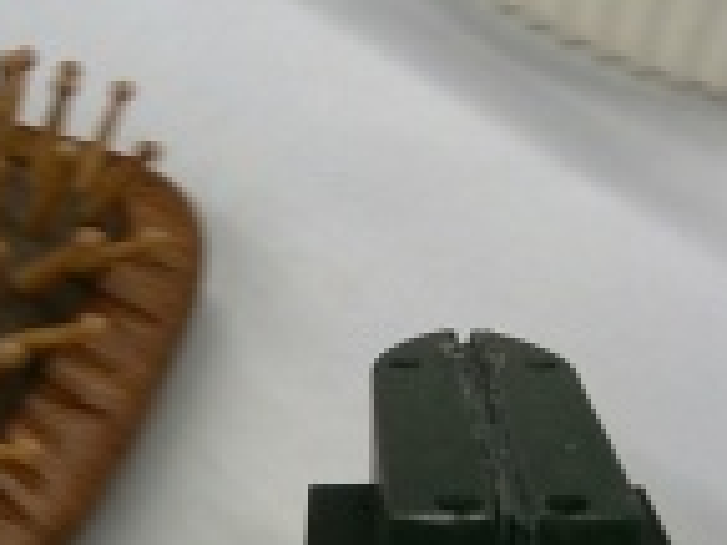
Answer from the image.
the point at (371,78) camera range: 20 cm
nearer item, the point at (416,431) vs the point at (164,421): the point at (416,431)
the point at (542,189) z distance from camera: 18 cm
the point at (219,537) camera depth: 14 cm
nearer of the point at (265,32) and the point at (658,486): the point at (658,486)
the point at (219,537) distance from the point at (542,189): 8 cm
